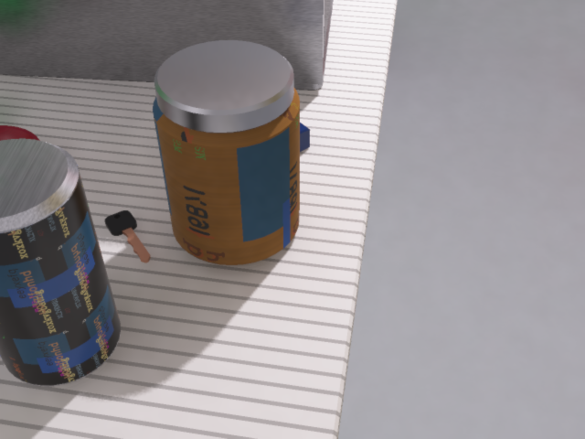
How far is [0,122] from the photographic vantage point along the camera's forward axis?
1.835 ft

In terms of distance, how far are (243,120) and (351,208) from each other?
0.141 metres

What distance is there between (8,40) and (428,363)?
0.941 metres

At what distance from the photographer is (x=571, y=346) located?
129.8cm

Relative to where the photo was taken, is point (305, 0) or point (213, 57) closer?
point (213, 57)

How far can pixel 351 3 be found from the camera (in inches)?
28.05

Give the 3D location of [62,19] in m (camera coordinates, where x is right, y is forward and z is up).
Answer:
(-0.183, 0.553, 0.159)

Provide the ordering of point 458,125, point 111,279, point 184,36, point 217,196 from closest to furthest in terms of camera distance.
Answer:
1. point 217,196
2. point 111,279
3. point 184,36
4. point 458,125

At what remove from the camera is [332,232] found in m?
0.464

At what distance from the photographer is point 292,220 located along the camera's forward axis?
43.9 cm

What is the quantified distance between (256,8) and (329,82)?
104 millimetres

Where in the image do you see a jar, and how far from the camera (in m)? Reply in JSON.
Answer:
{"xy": [229, 150], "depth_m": 0.373}

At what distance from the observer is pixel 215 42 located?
1.358ft

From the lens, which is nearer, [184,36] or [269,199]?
[269,199]

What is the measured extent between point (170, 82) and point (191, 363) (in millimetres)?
156

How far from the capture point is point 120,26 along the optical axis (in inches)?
21.79

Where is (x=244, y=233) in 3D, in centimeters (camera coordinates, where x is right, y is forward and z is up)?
(-2.9, 41.6, -0.9)

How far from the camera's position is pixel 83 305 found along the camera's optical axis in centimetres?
34.8

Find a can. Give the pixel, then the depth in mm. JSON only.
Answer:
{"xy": [50, 270], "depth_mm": 320}
